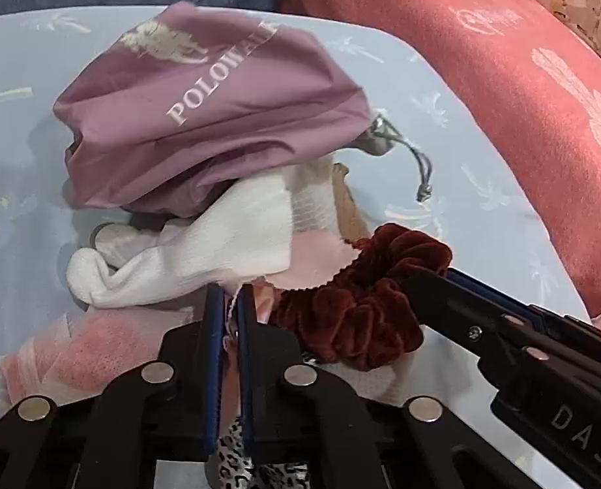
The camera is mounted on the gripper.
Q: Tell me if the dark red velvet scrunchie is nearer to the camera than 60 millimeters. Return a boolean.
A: False
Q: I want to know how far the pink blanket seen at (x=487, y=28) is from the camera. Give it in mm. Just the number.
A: 406
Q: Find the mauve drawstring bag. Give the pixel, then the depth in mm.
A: (x=187, y=113), 115 millimeters
